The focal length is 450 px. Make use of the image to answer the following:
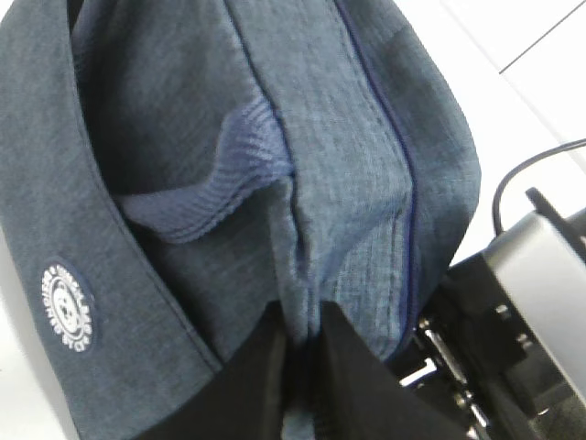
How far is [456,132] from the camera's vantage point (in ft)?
0.56

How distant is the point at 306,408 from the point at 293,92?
0.242ft

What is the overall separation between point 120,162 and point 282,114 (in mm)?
73

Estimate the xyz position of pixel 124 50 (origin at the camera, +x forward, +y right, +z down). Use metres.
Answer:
(0.140, -0.052, -0.048)

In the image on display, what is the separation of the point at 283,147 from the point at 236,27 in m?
0.03

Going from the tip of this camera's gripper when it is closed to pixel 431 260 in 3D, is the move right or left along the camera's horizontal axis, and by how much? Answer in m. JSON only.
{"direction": "right", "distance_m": 0.046}

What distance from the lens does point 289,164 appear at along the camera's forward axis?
95 millimetres

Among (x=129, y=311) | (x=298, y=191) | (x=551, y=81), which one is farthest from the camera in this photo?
(x=551, y=81)

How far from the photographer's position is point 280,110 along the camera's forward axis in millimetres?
100

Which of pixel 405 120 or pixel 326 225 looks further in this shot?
pixel 405 120

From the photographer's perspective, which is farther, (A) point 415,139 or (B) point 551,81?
(B) point 551,81

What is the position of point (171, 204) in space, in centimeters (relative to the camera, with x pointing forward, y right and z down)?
(11.6, -3.1, 0.0)

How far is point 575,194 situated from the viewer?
0.64m

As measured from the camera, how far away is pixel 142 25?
13.1cm

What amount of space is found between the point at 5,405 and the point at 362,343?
192 millimetres

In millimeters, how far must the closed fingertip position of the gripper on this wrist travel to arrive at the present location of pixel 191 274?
34

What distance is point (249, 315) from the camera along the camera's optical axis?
0.11 m

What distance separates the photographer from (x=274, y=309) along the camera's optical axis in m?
0.11

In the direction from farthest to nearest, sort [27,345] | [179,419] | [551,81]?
[551,81] > [27,345] > [179,419]

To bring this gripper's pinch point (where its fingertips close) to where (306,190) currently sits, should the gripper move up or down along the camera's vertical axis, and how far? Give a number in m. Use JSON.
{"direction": "up", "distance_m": 0.039}

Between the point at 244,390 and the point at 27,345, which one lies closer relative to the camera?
the point at 244,390

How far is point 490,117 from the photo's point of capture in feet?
2.13

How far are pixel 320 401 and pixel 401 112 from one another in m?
0.12

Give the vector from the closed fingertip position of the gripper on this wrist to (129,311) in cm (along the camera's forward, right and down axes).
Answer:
(1.7, -5.2, -0.3)

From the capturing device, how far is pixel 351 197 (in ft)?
0.36

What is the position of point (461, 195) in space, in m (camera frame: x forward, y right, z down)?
(0.165, 0.062, -0.003)
